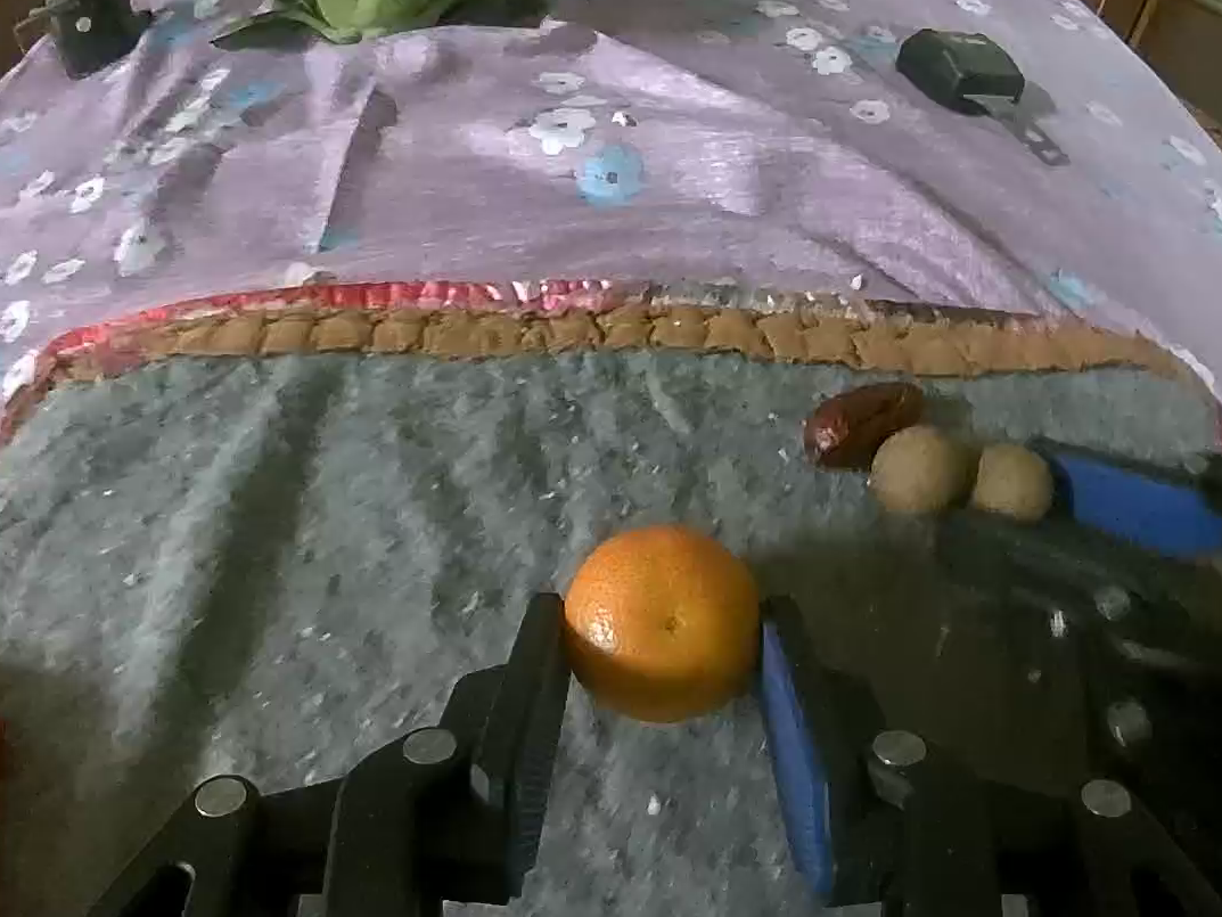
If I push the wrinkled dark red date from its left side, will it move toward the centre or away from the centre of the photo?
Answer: Away from the centre.
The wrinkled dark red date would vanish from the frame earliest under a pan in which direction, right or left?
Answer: Left.
